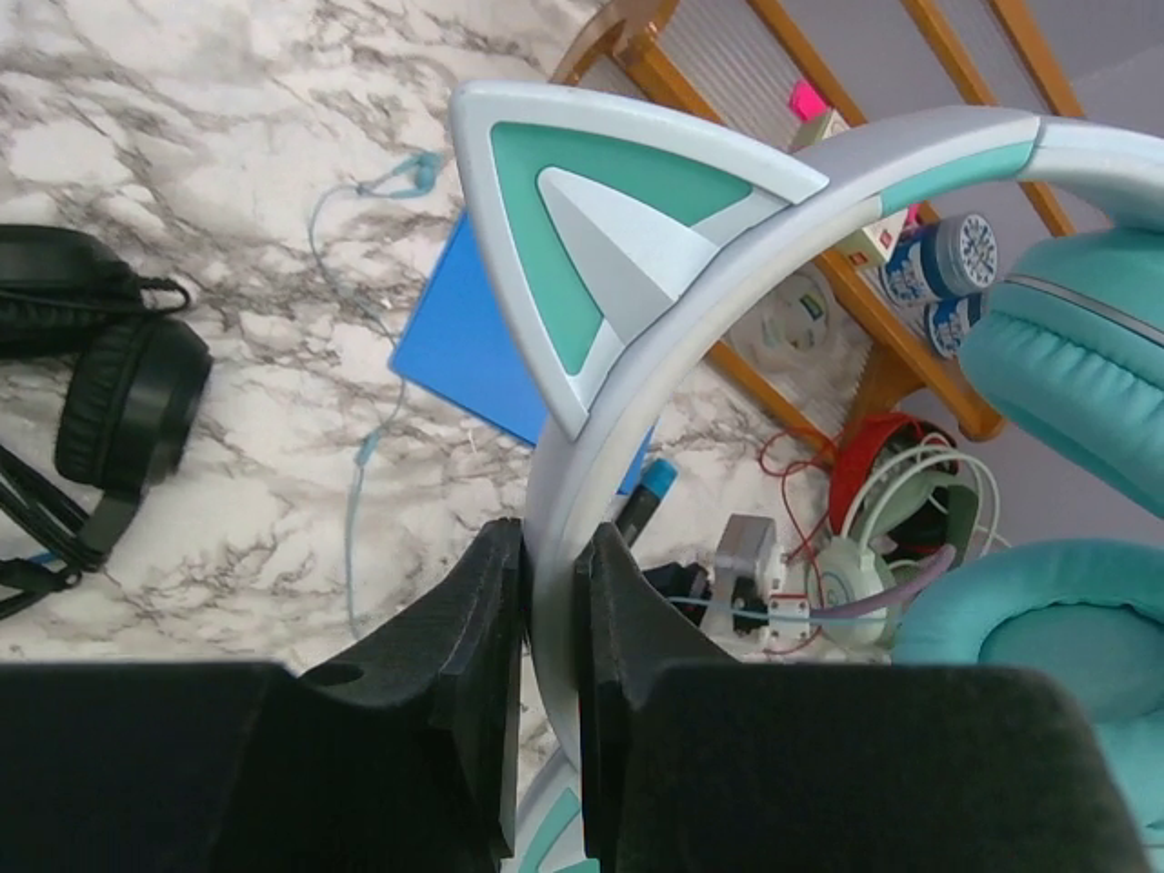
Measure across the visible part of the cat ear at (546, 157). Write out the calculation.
Physical size ≈ 4.2 cm
Edges: (472, 84), (683, 292)
Apparent size = √((683 − 472)² + (292 − 84)²) = 296 px
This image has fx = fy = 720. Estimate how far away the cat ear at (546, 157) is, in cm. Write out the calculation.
Distance = focal length × physical size ÷ apparent size = 720 × 4.2 ÷ 296 = 10.2 cm
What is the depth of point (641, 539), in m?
0.643
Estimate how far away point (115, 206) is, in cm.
42.8
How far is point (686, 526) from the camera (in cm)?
67.5
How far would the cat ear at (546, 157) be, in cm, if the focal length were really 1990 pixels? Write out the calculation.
Distance = focal length × physical size ÷ apparent size = 1990 × 4.2 ÷ 296 = 28.2 cm
